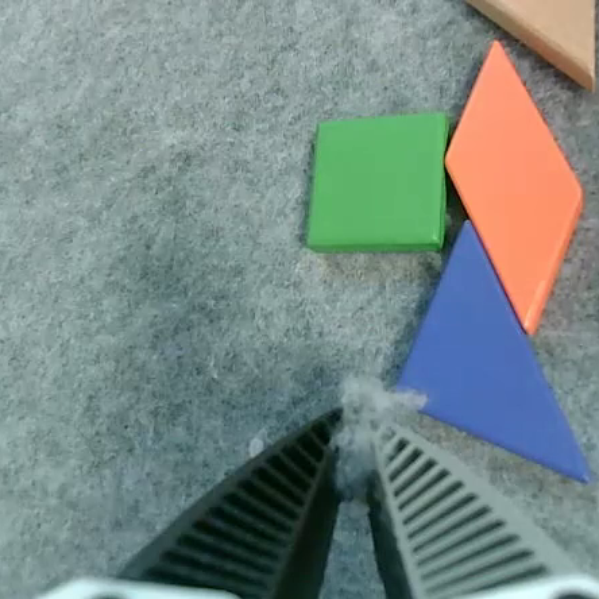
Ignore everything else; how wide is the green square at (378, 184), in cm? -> Somewhere near 3.7 cm.
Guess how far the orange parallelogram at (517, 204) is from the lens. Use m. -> Roughly 0.143 m.
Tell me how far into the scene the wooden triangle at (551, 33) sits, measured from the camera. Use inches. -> That's 5.8 in.
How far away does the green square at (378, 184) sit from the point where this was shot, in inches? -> The depth is 6.1 in.
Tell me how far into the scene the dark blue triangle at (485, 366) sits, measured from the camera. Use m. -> It's roughly 0.138 m from the lens.
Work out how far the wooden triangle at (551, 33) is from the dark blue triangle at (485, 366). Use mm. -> Roughly 82 mm in a straight line.
